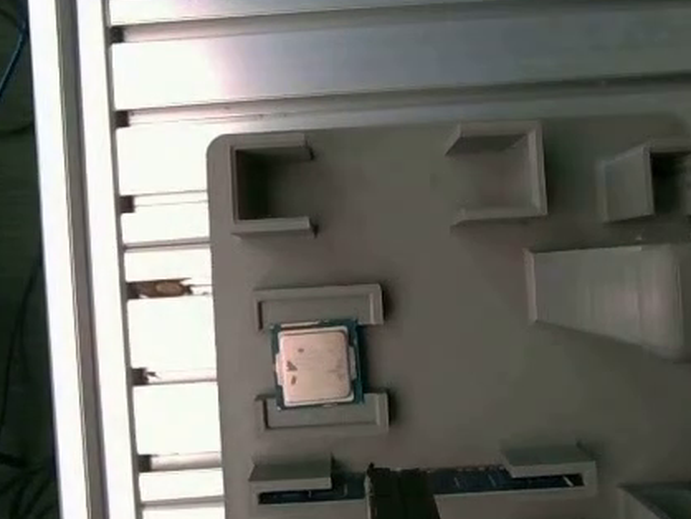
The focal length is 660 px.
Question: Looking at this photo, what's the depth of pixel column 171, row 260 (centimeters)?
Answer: Somewhere near 30.3 cm.

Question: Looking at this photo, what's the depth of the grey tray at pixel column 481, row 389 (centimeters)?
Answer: Somewhere near 29.4 cm.

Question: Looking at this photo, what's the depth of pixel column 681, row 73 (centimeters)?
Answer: Somewhere near 30.1 cm.

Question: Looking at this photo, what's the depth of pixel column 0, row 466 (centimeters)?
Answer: Somewhere near 116.3 cm.

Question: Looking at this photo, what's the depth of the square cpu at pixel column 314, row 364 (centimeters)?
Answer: Somewhere near 28.1 cm.

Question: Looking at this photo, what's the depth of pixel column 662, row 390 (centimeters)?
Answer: Somewhere near 29.5 cm.

